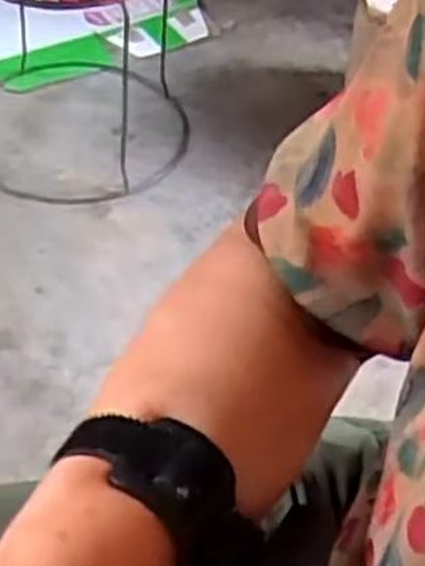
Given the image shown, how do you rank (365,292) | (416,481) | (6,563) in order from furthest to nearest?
(365,292), (416,481), (6,563)

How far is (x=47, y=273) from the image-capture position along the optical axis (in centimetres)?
115.8

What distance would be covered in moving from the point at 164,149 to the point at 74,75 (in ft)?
0.74

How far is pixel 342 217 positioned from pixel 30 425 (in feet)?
2.44

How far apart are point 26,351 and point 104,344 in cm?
9.3

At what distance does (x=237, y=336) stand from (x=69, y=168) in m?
1.00

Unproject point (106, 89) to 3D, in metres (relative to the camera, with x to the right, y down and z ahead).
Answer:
(-0.175, -0.321, 1.479)

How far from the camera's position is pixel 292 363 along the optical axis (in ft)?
1.15

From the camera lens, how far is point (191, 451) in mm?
301

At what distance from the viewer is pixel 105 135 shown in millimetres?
1384

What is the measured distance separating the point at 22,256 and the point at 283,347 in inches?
34.51

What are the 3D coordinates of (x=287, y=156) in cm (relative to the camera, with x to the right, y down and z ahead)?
(3.0, -5.1, 36.4)

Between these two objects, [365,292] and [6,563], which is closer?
[6,563]

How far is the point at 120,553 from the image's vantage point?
270 mm

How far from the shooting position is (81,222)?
123.3 cm

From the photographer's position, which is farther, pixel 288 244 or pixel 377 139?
pixel 288 244

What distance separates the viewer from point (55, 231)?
47.57 inches

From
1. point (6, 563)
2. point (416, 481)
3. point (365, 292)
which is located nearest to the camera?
point (6, 563)

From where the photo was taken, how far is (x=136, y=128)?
139.7cm

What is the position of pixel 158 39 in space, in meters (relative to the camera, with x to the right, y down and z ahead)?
(-0.095, -0.425, 1.558)

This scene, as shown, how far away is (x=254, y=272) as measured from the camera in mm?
352

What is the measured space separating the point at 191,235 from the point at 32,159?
276 mm
